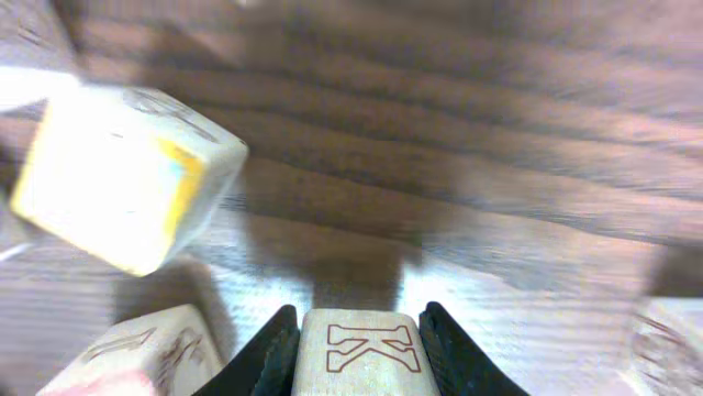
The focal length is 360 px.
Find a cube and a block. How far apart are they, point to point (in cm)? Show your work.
Cube: pixel (363, 356), depth: about 7.5 cm
Block: pixel (133, 166), depth: about 7.1 cm
Difference in the image plane: about 6.1 cm
Depth difference = 7.5 - 7.1 = 0.4 cm
Distance = sqrt(difference in the image plane^2 + depth difference^2) = sqrt(6.1^2 + 0.4^2) = 6.1 cm
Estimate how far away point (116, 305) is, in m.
0.113
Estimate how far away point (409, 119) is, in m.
0.098
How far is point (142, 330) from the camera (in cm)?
10.3
